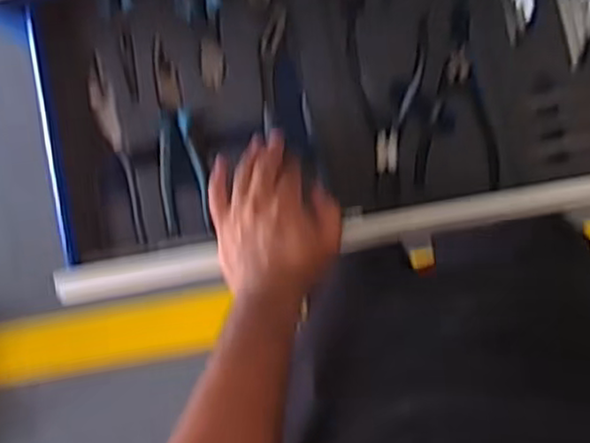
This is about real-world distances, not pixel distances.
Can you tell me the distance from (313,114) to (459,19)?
164 mm

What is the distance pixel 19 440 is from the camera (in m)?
1.584

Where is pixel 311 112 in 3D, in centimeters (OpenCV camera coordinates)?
(1.6, -10.5, 67.7)

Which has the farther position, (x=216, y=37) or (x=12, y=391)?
(x=12, y=391)

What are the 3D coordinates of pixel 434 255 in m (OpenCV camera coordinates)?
(0.128, 0.032, 0.648)

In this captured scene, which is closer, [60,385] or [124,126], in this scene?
[124,126]

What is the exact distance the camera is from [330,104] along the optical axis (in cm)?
67.4

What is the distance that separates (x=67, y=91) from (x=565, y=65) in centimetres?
48.9

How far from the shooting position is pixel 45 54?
2.329ft

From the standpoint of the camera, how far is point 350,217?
2.183 ft

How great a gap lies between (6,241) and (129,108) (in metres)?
1.064

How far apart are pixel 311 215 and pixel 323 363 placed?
0.449 ft

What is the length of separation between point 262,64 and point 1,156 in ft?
3.604

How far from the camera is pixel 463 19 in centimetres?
65.7

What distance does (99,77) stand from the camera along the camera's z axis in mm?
707

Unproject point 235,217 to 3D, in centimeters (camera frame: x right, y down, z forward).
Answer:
(-5.2, -0.4, 61.5)

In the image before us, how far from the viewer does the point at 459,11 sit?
658 millimetres

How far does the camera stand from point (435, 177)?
667mm

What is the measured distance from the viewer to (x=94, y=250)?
2.316ft

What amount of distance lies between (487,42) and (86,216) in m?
0.427
